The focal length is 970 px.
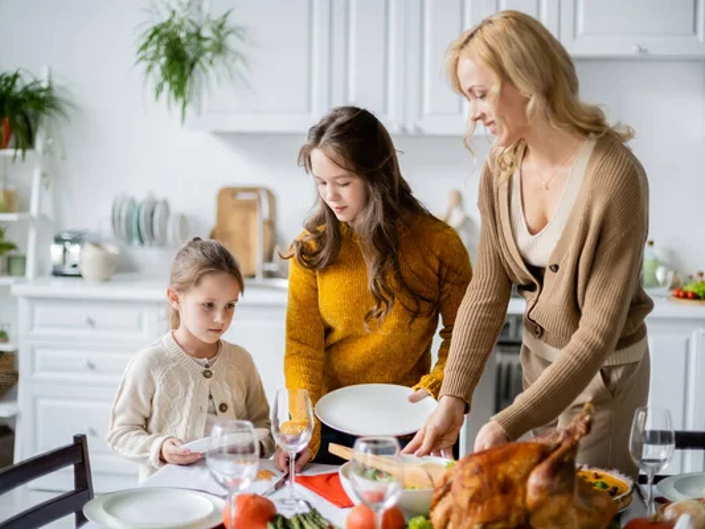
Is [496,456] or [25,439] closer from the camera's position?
[496,456]

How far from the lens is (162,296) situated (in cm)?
367

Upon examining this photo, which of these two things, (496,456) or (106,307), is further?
(106,307)

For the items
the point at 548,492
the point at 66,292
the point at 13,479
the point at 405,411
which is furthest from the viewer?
the point at 66,292

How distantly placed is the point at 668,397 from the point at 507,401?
0.59 m

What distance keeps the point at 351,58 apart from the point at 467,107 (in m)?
0.49

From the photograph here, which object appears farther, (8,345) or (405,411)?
(8,345)

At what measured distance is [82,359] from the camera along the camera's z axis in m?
3.77

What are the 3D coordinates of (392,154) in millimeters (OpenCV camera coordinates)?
(91, -254, 2241)

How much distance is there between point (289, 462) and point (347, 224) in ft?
2.15

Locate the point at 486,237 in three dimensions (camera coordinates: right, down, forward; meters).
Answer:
(0.28, -0.06, 2.03)

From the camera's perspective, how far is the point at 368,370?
7.47 ft

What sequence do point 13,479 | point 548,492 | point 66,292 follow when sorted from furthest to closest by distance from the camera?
point 66,292, point 13,479, point 548,492

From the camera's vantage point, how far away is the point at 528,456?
1.36 meters

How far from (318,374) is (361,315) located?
0.17 m

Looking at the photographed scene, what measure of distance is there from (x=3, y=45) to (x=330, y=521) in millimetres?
3432

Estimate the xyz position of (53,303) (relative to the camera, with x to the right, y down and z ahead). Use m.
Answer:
(-1.16, 0.15, 3.78)

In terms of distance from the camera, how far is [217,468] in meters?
1.43

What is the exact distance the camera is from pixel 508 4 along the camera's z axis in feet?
12.1

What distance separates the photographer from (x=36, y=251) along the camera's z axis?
13.7 ft

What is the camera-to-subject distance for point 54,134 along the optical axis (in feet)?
14.2

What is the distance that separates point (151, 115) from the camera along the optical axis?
13.9 feet

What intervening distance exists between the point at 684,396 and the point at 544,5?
1549mm
